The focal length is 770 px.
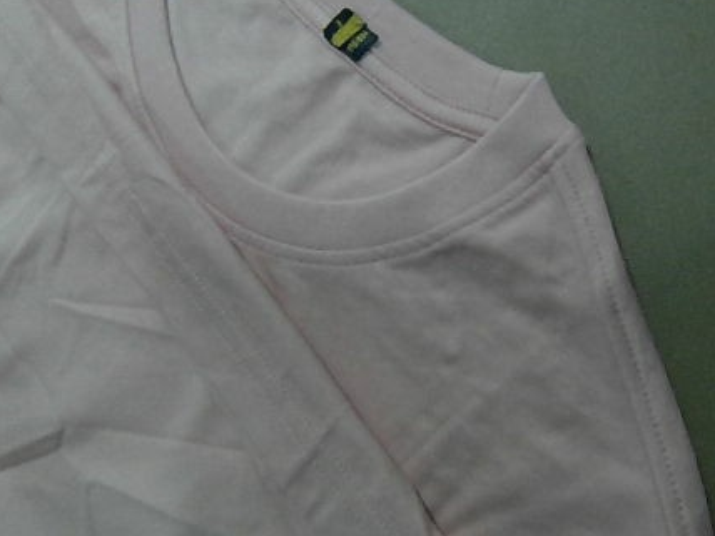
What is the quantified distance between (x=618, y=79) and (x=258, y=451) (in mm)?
157

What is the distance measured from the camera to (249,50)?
0.871 ft

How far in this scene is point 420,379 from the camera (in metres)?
0.231

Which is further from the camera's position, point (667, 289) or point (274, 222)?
point (274, 222)

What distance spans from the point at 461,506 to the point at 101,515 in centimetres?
12.6

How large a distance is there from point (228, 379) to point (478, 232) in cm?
9.4

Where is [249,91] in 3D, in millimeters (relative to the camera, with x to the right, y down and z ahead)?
(-36, -60, 264)

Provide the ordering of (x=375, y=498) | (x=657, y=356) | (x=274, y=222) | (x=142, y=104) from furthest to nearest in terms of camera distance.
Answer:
(x=142, y=104)
(x=274, y=222)
(x=375, y=498)
(x=657, y=356)

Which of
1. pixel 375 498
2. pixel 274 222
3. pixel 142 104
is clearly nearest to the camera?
pixel 375 498

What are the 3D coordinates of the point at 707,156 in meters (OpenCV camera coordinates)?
(0.096, -0.031, 0.204)

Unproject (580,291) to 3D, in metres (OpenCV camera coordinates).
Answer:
(0.063, 0.007, 0.213)

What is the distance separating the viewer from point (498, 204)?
0.225 m

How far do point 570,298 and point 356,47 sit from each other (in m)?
0.105

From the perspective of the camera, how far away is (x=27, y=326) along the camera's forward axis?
0.290 metres

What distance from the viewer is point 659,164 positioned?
0.686ft

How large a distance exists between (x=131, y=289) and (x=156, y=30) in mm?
92

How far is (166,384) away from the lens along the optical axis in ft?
0.869

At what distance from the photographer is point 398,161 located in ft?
0.789

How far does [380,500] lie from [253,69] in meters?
0.146

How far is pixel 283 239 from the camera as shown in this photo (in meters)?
0.254

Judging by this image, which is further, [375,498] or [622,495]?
[375,498]

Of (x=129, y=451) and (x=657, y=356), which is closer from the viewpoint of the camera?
(x=657, y=356)

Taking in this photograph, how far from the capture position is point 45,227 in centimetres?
29.2
